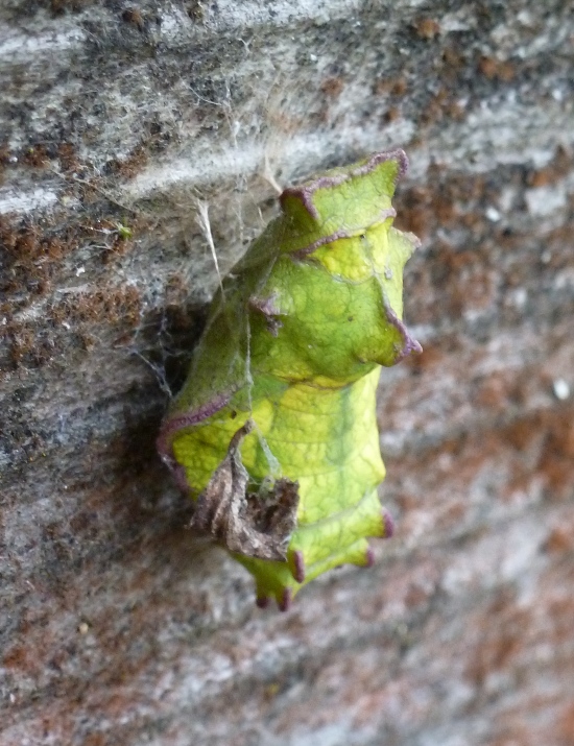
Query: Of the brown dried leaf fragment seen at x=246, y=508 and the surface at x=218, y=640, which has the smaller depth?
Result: Going with the brown dried leaf fragment seen at x=246, y=508.
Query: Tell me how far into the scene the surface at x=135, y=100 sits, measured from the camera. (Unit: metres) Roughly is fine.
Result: I'd say 0.07 m.
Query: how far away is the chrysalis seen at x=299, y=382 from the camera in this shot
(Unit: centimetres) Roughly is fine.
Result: Maybe 7 cm.
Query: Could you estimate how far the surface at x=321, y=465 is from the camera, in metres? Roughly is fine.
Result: I'd say 0.08 m.
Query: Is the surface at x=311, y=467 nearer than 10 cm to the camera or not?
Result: yes
